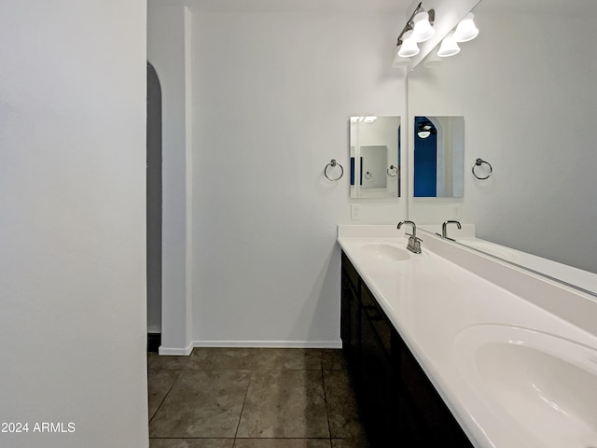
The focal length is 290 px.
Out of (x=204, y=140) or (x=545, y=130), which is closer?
(x=545, y=130)

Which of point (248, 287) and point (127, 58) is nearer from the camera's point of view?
point (127, 58)

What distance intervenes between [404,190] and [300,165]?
0.85 meters

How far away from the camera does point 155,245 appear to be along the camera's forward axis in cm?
246

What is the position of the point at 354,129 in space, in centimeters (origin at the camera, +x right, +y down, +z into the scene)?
(44, -74, 224)

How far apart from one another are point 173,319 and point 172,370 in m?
0.36

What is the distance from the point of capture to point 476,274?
51.7 inches

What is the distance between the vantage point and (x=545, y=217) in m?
1.03

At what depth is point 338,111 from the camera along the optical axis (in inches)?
88.2

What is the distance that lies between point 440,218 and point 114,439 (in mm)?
1873

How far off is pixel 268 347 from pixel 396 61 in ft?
7.87

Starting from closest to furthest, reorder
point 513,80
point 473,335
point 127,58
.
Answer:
point 473,335 < point 127,58 < point 513,80

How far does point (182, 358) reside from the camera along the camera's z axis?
7.15 feet

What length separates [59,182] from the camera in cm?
67

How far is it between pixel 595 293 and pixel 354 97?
190 centimetres

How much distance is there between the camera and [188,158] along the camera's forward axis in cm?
222

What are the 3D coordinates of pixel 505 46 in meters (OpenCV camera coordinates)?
(0.87, -0.75, 1.20)

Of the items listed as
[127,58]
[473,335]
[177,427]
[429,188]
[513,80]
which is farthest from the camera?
[429,188]

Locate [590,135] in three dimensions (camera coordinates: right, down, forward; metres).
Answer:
(0.89, -0.27, 0.87)

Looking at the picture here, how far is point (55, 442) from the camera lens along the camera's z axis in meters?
0.67

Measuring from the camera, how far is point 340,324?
2291mm

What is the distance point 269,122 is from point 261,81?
0.32m

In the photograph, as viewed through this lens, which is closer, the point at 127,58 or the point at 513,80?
the point at 127,58
